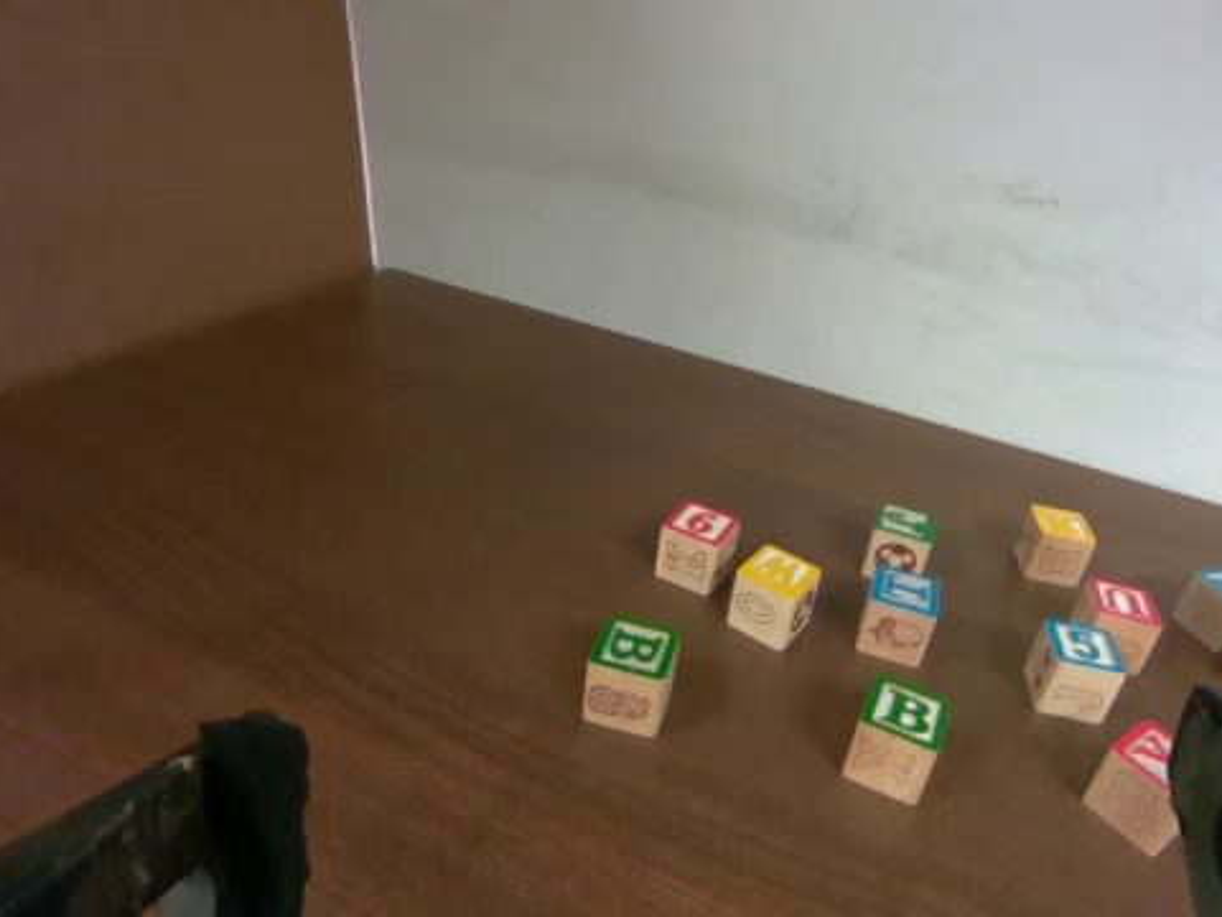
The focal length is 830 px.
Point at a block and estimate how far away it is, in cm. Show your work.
Location: (897, 742)
Opposite edges: (879, 790), (918, 687)
Apparent size = sqrt((918 - 879)^2 + (790 - 687)^2) = 110 px
True size ≈ 4.0 cm
Depth = focal length * true size / apparent size = 830 * 4.0 / 110 = 30.2 cm
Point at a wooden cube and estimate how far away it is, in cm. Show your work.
Location: (630, 661)
Opposite edges: (617, 726), (643, 622)
Apparent size = sqrt((643 - 617)^2 + (726 - 622)^2) = 107 px
True size ≈ 4.0 cm
Depth = focal length * true size / apparent size = 830 * 4.0 / 107 = 31.0 cm
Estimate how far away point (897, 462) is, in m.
0.554
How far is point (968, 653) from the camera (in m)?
0.390
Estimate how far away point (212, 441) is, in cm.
45.5
